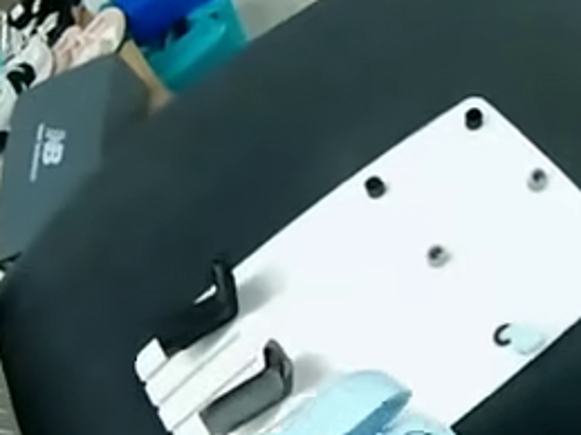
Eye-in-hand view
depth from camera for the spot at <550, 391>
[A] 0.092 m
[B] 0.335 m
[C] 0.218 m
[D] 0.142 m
[C] 0.218 m

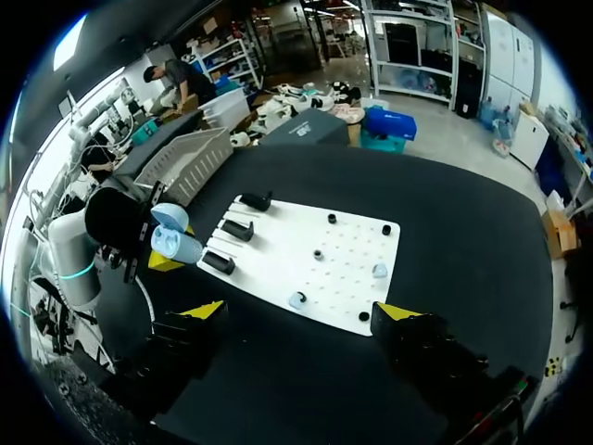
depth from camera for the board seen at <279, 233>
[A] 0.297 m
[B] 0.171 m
[A] 0.297 m

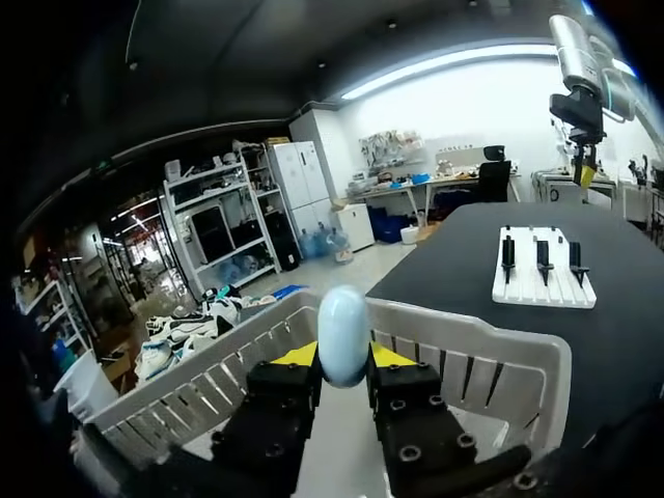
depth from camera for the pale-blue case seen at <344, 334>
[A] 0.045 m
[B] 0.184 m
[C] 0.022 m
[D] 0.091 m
[D] 0.091 m

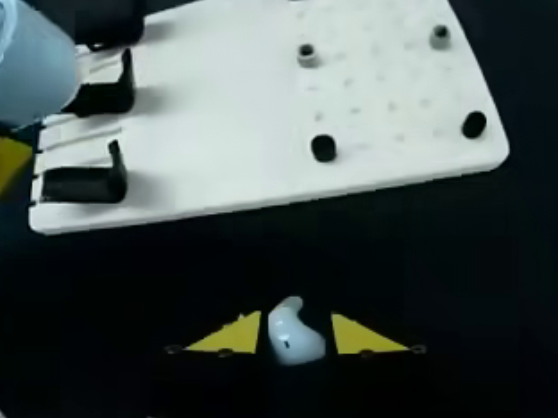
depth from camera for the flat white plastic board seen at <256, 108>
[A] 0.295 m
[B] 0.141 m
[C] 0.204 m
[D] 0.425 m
[C] 0.204 m

